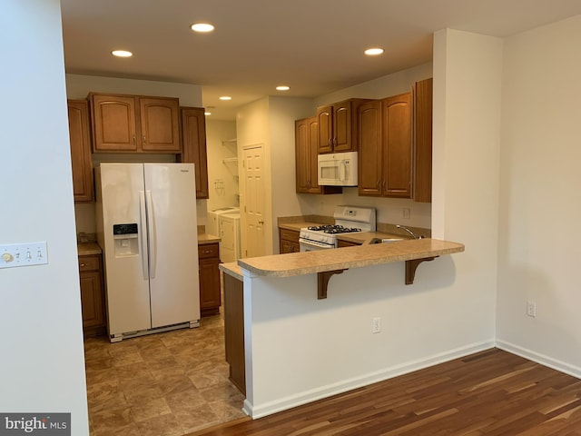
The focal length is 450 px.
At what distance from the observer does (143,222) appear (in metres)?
4.16

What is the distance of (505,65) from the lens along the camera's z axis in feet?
11.6

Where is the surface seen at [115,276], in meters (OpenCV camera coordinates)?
(-1.62, 0.54, 4.13)

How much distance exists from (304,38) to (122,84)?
2.28 metres

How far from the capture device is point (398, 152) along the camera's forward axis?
4195 mm

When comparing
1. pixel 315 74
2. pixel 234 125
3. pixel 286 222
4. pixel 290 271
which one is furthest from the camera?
pixel 234 125

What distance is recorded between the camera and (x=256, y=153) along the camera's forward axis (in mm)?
6227

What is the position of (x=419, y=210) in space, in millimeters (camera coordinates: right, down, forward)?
(1309, -78, 4516)

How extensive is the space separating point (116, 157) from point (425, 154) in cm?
312

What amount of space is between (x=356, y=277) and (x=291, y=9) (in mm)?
1796

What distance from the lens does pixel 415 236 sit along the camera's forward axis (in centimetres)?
452

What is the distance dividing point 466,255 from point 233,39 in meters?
2.47

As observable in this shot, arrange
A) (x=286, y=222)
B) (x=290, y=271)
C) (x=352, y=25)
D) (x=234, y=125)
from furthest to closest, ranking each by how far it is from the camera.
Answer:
(x=234, y=125), (x=286, y=222), (x=352, y=25), (x=290, y=271)

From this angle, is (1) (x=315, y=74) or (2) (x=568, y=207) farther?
(1) (x=315, y=74)

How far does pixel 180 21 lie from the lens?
2.95 metres

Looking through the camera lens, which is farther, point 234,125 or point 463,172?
point 234,125

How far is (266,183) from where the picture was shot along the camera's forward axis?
5.99 metres

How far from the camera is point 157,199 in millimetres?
4211

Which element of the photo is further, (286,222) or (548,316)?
(286,222)

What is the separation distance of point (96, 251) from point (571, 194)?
4007 mm

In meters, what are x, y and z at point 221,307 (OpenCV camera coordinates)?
(-0.82, 1.06, 5.31)

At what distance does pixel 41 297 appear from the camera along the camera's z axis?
7.05 feet

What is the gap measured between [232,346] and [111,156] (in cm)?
260
